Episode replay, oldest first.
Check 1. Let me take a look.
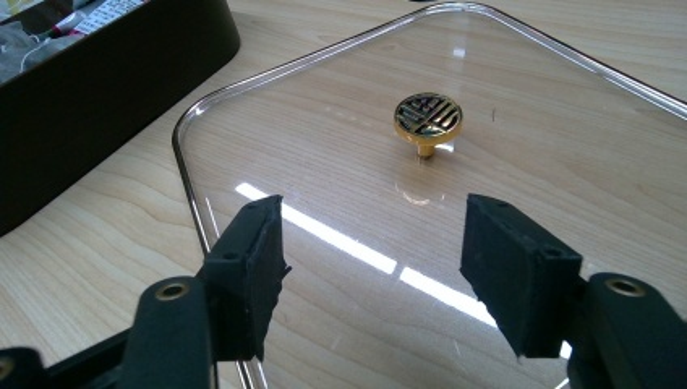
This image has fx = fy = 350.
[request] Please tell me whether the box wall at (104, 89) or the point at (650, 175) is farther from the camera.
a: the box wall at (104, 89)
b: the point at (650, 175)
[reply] a: the box wall at (104, 89)
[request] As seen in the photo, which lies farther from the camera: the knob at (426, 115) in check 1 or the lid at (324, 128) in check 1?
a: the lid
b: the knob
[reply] a: the lid
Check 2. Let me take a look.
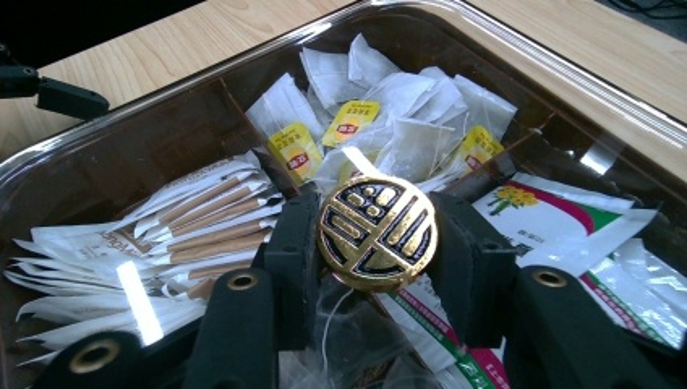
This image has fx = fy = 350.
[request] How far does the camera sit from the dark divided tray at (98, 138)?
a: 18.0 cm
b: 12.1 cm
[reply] a: 18.0 cm
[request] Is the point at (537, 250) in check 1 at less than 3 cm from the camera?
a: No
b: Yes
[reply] a: No
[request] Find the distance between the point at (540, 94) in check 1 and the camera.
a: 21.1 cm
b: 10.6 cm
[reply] a: 21.1 cm
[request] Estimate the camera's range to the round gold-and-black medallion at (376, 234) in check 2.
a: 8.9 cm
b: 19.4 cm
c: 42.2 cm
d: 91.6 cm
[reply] a: 8.9 cm
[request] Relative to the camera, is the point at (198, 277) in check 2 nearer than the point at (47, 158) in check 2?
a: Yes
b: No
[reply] a: Yes
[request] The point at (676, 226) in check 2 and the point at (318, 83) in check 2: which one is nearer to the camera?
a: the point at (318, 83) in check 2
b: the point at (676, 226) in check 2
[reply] b: the point at (676, 226) in check 2
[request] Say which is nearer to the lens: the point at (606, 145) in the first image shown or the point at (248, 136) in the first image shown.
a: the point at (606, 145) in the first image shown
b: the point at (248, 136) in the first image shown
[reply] a: the point at (606, 145) in the first image shown
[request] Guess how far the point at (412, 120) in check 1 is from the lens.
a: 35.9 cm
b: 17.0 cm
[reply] b: 17.0 cm
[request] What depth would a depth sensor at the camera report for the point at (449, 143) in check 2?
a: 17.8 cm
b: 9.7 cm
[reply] a: 17.8 cm
